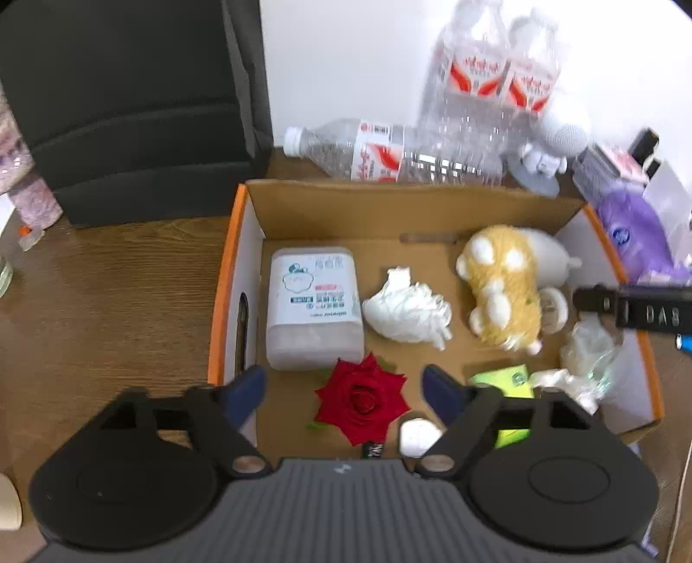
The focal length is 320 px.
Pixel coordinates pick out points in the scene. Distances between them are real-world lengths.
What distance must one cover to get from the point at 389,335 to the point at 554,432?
0.17 m

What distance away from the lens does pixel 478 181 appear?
11.00 inches

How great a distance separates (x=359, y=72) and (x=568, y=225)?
0.28 meters

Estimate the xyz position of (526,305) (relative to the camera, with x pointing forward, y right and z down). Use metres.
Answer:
(0.210, 0.134, 0.011)

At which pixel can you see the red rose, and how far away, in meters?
[362,399], 0.195 meters

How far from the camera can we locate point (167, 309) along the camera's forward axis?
250mm

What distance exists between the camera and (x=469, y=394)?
101mm

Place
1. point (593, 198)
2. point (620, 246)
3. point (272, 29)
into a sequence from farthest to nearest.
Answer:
point (593, 198) → point (620, 246) → point (272, 29)

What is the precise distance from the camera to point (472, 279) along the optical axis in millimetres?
248

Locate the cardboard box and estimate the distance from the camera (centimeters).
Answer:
[236,241], 20.4 centimeters

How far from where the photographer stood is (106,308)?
246 mm

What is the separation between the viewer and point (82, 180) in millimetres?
237

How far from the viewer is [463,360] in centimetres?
23.9

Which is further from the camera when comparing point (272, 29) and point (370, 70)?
point (370, 70)

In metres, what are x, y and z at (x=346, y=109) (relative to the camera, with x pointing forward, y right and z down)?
(0.336, 0.002, -0.211)

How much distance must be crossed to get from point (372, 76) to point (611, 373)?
0.37 m

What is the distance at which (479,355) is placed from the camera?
0.24 m

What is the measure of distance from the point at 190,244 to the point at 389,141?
0.21 metres

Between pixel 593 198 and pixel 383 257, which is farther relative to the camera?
pixel 593 198
